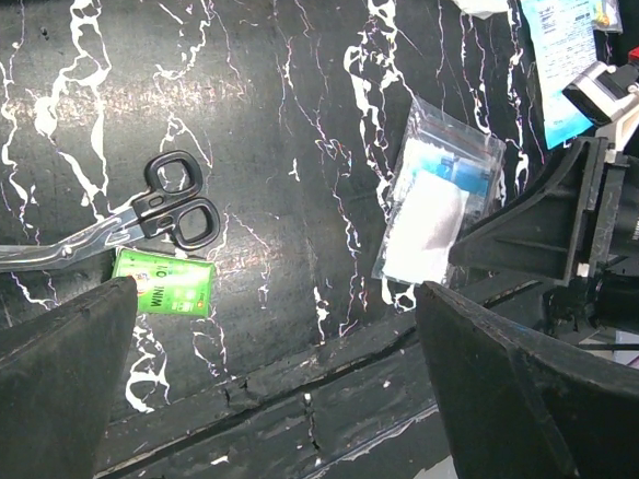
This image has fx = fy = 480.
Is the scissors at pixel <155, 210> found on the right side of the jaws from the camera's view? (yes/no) no
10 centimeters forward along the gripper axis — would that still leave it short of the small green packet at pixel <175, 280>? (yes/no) no
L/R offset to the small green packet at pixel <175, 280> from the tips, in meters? 0.059 meters left
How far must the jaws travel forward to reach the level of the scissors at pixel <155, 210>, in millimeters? about 110 millimeters
